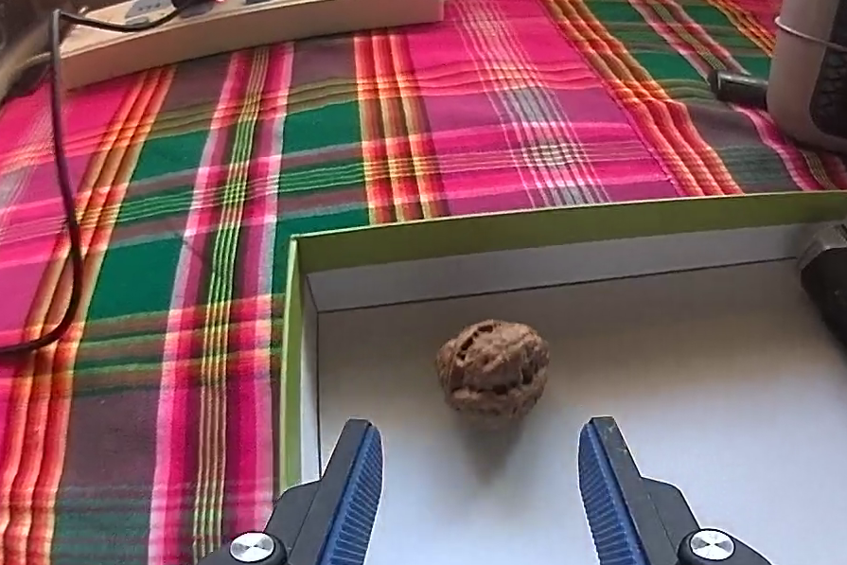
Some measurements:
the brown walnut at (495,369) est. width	1.2 in
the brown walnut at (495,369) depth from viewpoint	5.7 in
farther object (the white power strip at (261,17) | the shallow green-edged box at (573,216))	The white power strip
